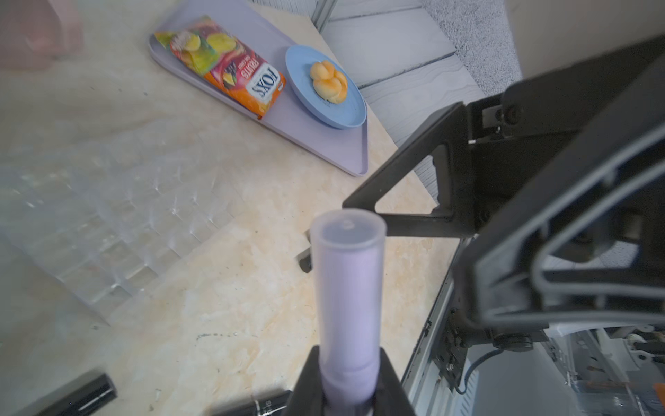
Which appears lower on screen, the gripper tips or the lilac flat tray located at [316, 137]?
In the photo, the gripper tips appear lower than the lilac flat tray located at [316, 137].

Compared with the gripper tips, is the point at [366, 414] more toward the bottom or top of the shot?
The point at [366, 414] is nearer the bottom of the shot than the gripper tips.

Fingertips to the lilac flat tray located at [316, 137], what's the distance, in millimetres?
That's about 389 millimetres.

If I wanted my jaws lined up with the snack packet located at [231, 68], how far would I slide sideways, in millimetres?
It comes to 156 millimetres to the left.

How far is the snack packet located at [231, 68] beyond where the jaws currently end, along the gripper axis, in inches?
Close to 13 inches.

